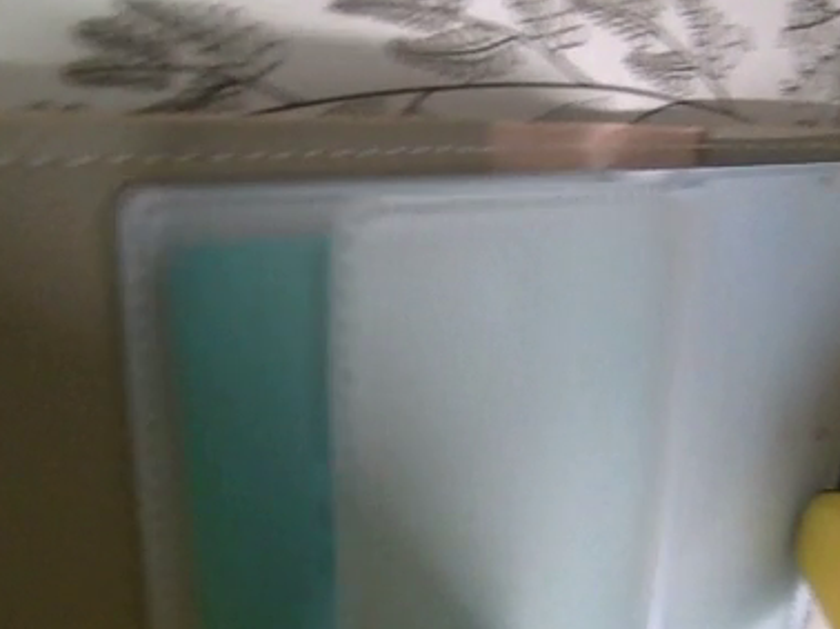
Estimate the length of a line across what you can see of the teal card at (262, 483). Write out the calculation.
Physical size ≈ 1.5 cm
Edge pixels: (183, 485), (332, 482)
Size in the image = √((332 − 183)² + (485 − 482)²) = 149 px
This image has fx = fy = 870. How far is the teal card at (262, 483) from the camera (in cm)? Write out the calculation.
Depth = focal length × physical size / size in the image = 870 × 1.5 / 149 = 8.8 cm
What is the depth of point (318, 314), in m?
0.081
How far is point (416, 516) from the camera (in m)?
0.095
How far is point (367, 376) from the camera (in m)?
0.086
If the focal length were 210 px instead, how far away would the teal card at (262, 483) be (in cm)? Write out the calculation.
Depth = focal length × physical size / size in the image = 210 × 1.5 / 149 = 2.1 cm
